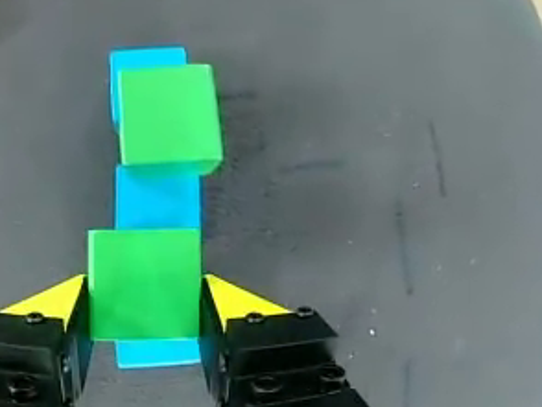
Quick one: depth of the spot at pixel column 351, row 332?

About 0.181 metres.

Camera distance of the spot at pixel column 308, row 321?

About 0.089 metres.

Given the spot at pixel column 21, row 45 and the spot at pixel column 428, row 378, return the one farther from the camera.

The spot at pixel column 428, row 378.

